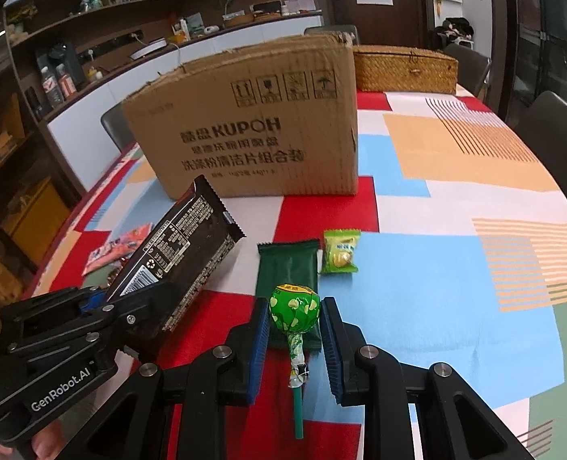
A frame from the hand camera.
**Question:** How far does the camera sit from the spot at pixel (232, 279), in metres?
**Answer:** Somewhere near 0.208m.

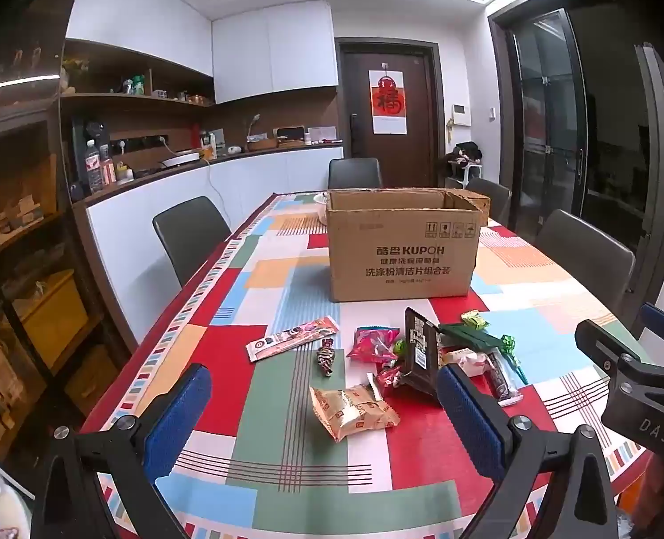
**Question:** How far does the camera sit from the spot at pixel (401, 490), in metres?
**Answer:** Somewhere near 0.165m.

